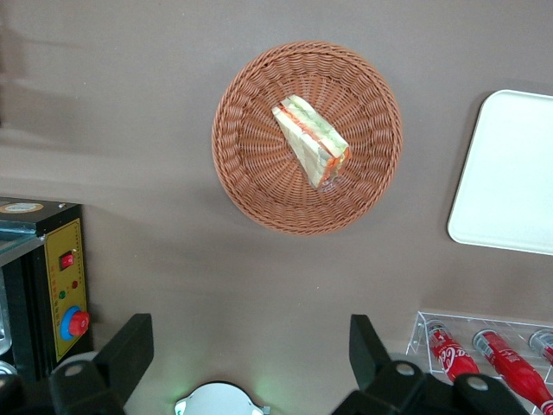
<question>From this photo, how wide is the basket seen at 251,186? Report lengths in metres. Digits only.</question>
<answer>0.291</answer>
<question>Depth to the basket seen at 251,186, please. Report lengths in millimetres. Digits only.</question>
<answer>568</answer>
